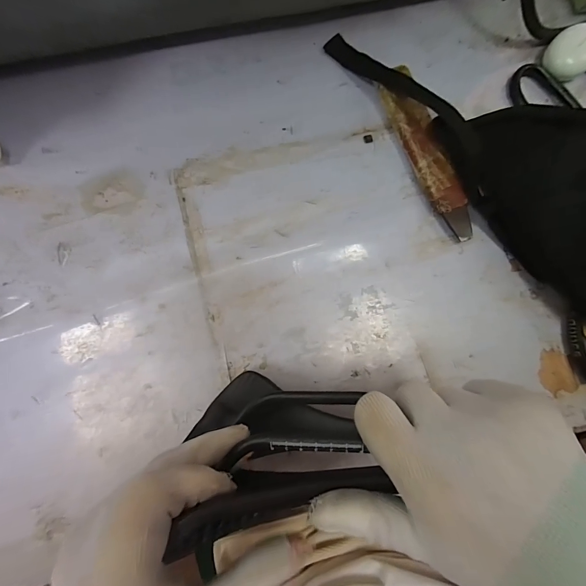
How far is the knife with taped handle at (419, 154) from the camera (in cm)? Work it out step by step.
Endpoints: (391, 92), (464, 241)
Actual size ≈ 16.5 cm
Size in pixels = sqrt((464 - 391)^2 + (241 - 92)^2) = 166 px
Focal length ≈ 320 px
Depth = focal length * actual size / size in pixels = 320 * 16.5 / 166 = 31.8 cm
